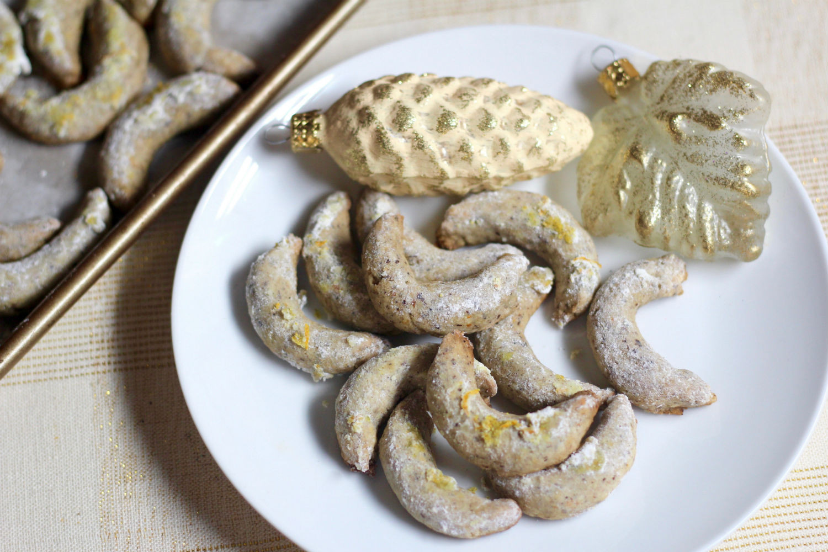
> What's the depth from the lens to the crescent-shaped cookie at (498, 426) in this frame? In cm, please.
32.6cm
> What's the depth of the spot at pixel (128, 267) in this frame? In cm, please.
41.1cm
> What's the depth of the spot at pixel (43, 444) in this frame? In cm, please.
38.6cm
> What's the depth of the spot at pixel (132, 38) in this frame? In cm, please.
42.0cm
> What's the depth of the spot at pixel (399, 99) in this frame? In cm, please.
36.3cm
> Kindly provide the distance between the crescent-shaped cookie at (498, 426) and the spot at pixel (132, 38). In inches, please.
10.0in
